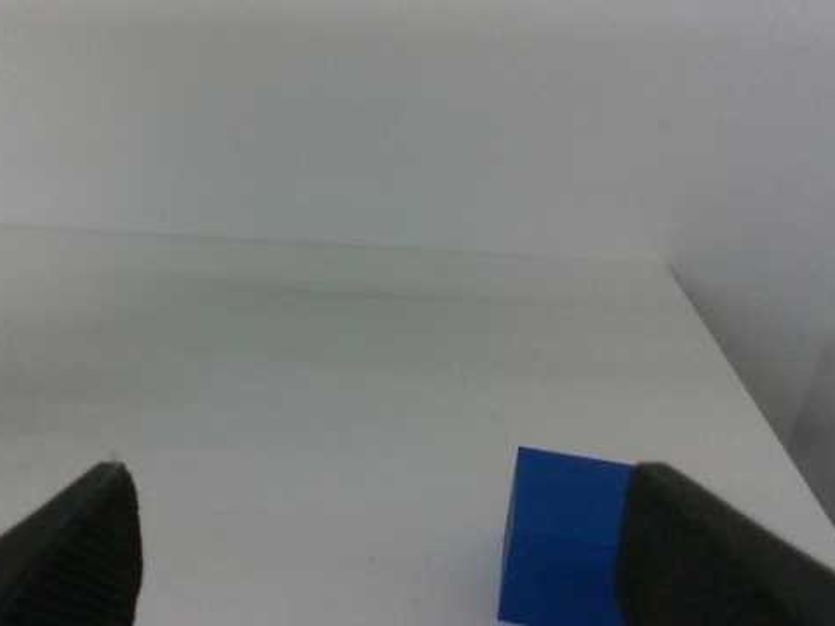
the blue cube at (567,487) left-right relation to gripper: Right
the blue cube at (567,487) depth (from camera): 0.30 meters
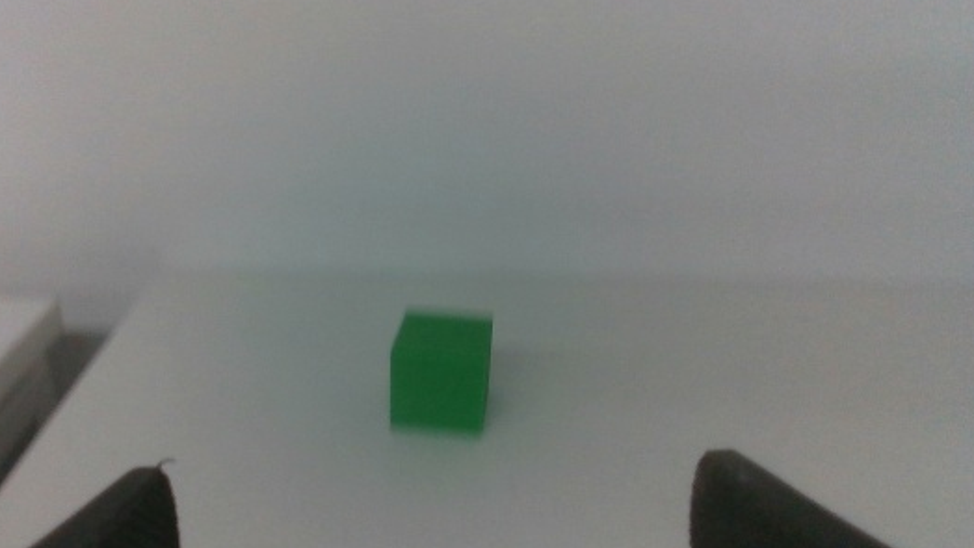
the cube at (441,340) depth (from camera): 0.45 meters
